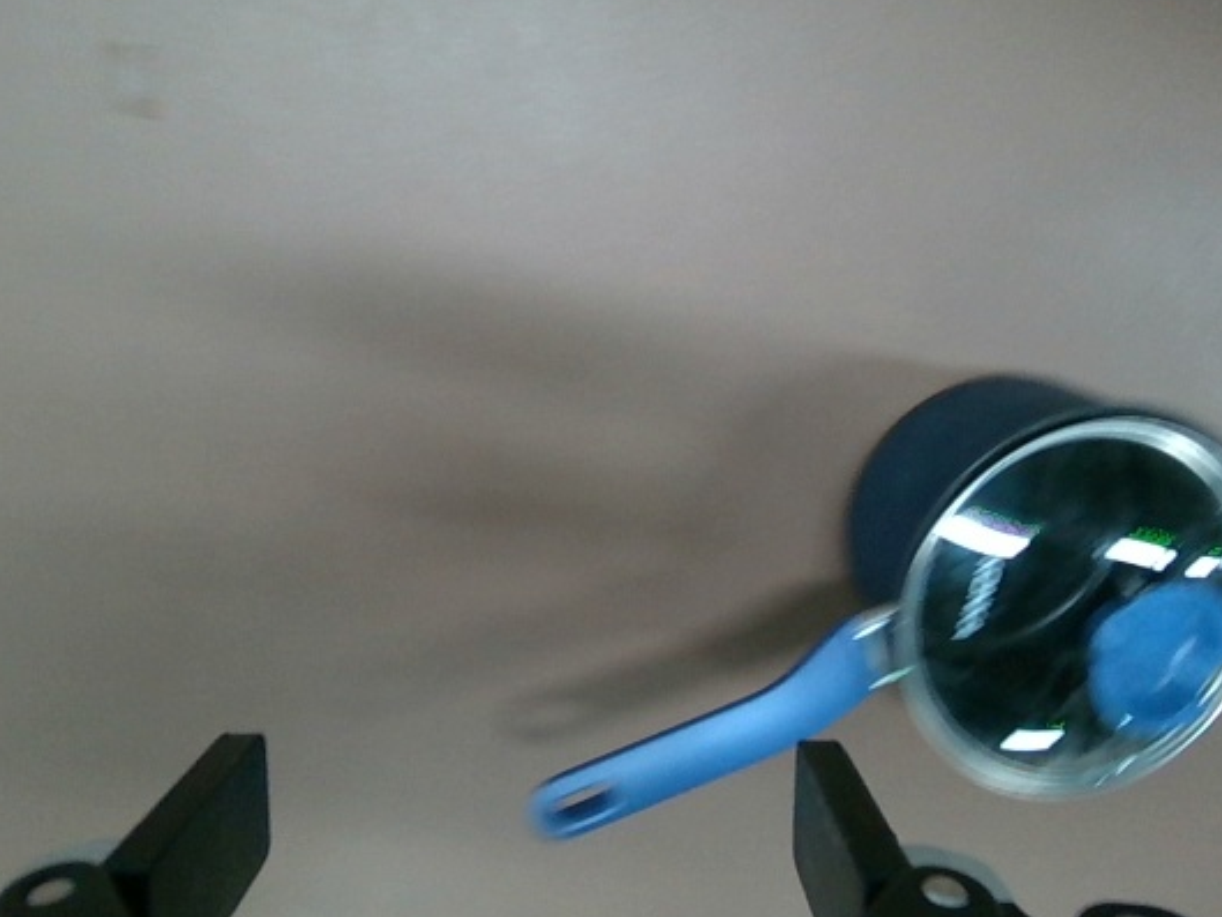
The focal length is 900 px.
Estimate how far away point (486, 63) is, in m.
0.385
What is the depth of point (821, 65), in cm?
39.8
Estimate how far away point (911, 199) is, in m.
0.419
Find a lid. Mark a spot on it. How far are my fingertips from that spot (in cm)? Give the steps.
Where the fingertips would meet: at (535, 755), depth ≈ 16.4 cm
Lid: at (1089, 590), depth ≈ 38.1 cm
Ahead = object depth - fingertip depth = 38.1 - 16.4 = 21.7 cm
Right of the fingertips ≈ 22.4 cm
Down from the fingertips ≈ 1.2 cm
Distance = √(ahead² + right² + down²) = √(21.7² + 22.4² + 1.2²) = 31.2 cm
